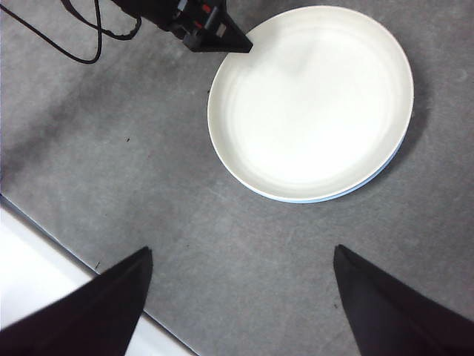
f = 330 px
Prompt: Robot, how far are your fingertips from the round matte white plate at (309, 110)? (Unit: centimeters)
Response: 27.0 cm

